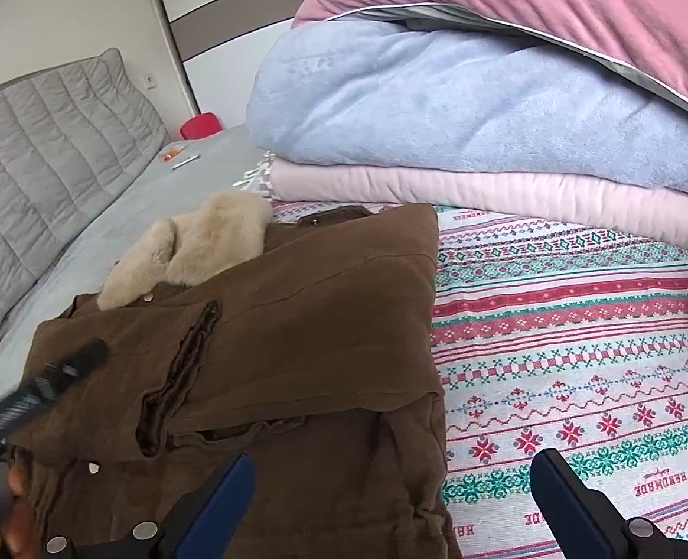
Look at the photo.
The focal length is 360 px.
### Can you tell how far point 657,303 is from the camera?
225 millimetres

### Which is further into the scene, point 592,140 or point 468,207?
point 468,207

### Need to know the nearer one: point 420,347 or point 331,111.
point 420,347

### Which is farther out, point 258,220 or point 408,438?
point 258,220

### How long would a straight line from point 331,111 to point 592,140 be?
274 millimetres

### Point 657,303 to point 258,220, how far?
414 millimetres

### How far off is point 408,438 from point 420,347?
59 millimetres

